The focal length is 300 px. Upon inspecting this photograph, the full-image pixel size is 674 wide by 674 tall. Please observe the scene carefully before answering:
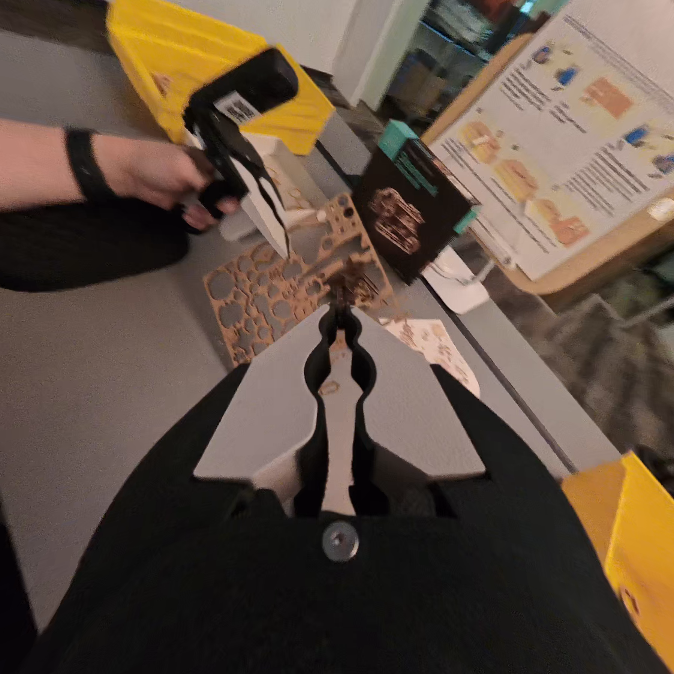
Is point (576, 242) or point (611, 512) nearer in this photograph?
point (611, 512)

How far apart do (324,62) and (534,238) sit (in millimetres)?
3569

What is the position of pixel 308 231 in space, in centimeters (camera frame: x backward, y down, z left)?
(-49.3, -17.5, 4.5)

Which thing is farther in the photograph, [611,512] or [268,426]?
[611,512]

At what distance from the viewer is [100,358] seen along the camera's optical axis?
28.5 centimetres

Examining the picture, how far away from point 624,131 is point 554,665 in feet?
1.894

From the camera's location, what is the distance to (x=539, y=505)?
58mm

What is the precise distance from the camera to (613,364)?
8.223ft

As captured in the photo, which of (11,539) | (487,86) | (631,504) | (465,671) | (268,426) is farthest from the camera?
(487,86)

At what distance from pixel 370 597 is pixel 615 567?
0.631 m

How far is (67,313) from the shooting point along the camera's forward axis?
29.1cm

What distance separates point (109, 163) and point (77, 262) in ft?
0.330

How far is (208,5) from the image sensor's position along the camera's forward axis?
211.8 cm

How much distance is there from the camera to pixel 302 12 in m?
2.458

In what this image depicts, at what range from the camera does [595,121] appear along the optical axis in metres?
0.391

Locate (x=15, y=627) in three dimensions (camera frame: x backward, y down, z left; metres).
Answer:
(-0.195, 0.177, 0.196)

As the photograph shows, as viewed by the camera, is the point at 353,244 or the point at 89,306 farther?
the point at 353,244

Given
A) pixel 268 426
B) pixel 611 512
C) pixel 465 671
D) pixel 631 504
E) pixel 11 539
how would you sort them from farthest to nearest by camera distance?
pixel 631 504, pixel 611 512, pixel 11 539, pixel 268 426, pixel 465 671

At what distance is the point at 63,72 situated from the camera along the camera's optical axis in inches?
17.48

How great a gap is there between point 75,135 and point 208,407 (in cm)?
35.7

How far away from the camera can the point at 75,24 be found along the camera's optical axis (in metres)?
1.715

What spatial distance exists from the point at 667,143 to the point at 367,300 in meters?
0.421

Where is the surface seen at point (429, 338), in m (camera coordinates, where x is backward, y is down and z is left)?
(-0.500, 0.000, -0.157)
